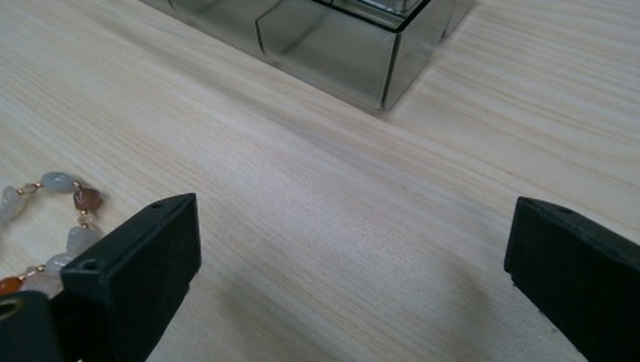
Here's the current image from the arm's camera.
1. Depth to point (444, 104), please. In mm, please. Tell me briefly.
The distance between the lens and point (444, 104) is 145 mm.
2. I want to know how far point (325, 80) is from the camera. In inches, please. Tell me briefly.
The z-distance from the camera to point (325, 80) is 5.5 in.
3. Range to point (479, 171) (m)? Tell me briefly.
Relative to the camera, point (479, 171) sits at a depth of 0.127 m.
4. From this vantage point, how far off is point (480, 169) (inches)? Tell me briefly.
In camera coordinates, point (480, 169) has a depth of 5.0 in.
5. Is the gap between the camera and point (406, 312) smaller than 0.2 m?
Yes.
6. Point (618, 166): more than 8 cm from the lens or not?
Yes.
